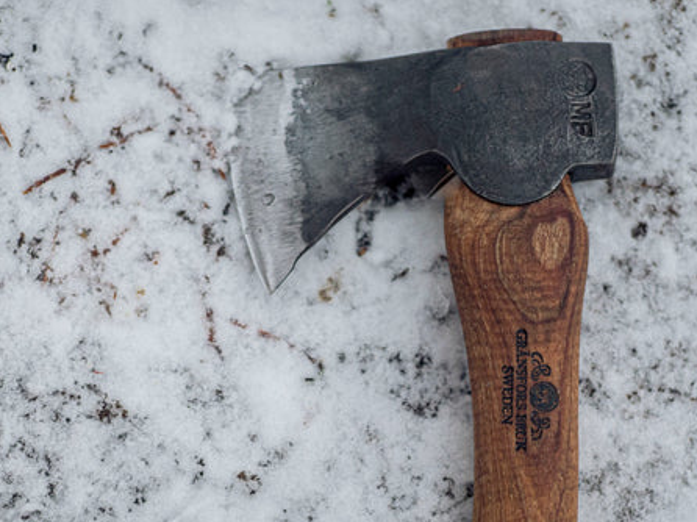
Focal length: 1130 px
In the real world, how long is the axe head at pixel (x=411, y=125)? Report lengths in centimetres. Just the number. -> 12.7
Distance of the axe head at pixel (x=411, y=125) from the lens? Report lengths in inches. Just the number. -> 14.3
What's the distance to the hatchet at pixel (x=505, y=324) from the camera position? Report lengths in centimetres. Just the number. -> 36.1
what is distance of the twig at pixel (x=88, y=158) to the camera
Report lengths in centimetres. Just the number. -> 38.8
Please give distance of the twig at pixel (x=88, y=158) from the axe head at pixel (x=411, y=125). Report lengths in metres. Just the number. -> 0.112
